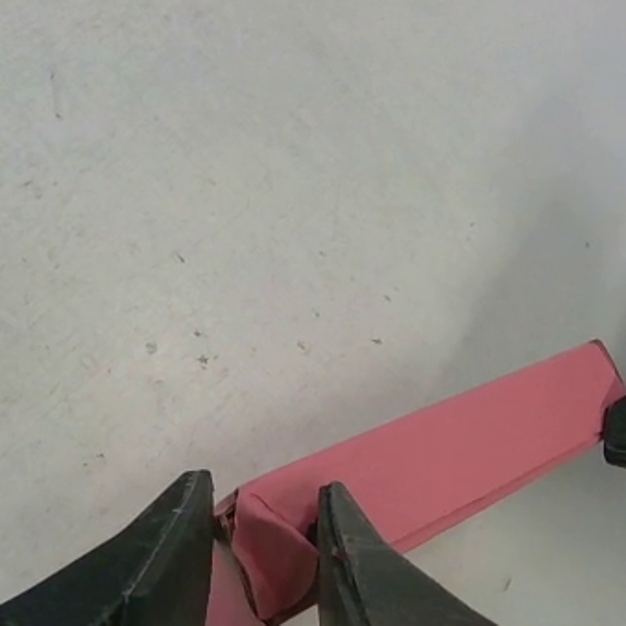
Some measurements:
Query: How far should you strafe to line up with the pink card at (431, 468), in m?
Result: From here, 0.037 meters right.
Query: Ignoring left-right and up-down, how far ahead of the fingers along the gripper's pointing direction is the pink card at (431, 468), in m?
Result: Around 0.011 meters to go.
